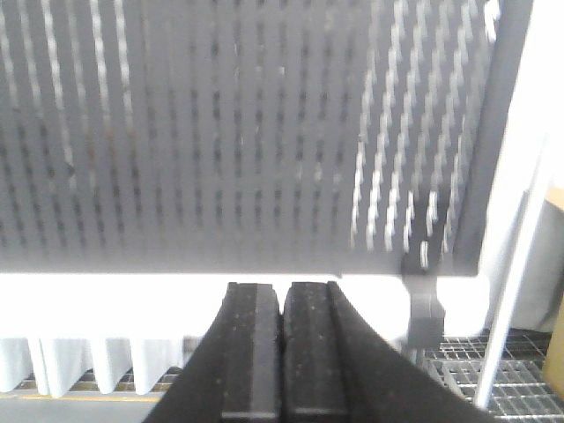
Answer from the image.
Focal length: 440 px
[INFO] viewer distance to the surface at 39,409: 124.2 cm
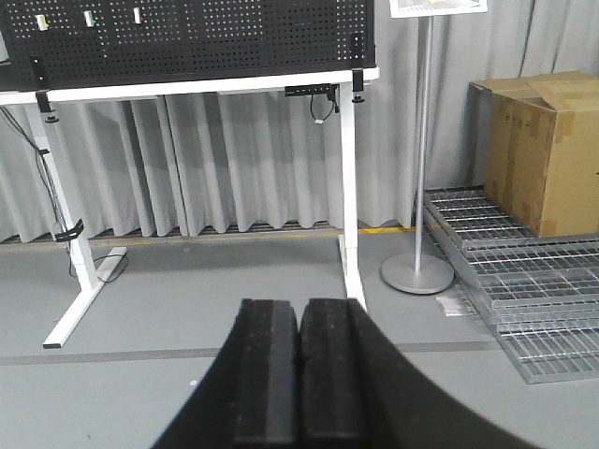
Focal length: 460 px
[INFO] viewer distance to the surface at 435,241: 204.7 cm
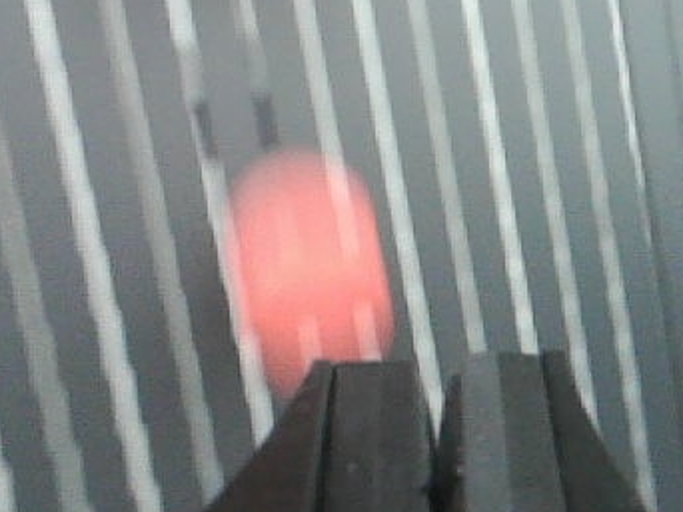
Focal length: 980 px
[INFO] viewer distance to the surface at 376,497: 9.2 cm
